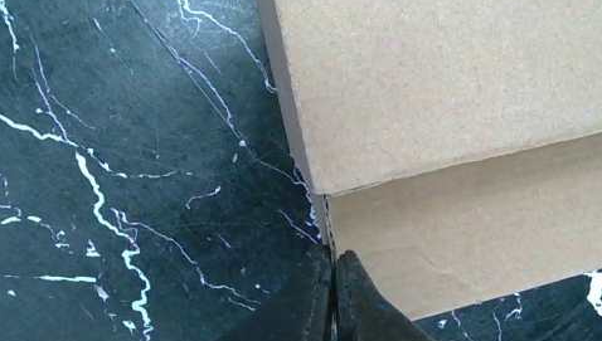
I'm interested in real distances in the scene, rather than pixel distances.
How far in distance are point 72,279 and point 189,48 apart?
0.282 feet

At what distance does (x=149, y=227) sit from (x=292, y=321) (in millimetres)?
106

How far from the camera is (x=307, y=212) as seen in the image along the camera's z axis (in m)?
0.189

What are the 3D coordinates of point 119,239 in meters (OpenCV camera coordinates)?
(-0.060, 0.023, 0.184)

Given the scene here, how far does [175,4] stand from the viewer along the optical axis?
172mm

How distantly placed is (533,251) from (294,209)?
0.270ft

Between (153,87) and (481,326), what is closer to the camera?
(153,87)

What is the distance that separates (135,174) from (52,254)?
0.039m

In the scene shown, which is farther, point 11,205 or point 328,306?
point 11,205

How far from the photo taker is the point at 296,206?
188 mm

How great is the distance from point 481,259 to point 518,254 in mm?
13

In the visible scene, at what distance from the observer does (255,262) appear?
0.625ft

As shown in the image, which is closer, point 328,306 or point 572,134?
point 328,306

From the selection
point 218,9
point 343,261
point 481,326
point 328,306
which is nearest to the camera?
point 328,306

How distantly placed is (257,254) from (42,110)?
0.269ft

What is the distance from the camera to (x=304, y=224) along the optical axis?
190mm

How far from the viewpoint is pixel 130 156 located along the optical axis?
7.06 inches

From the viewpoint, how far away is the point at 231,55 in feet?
0.578

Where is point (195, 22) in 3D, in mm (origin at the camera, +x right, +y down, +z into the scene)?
(-32, -46, 173)

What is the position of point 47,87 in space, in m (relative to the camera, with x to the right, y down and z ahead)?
(-0.077, -0.025, 0.173)

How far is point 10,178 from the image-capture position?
177 mm

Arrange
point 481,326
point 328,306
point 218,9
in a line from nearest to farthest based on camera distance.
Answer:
point 328,306, point 218,9, point 481,326

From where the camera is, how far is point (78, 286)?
0.186 m
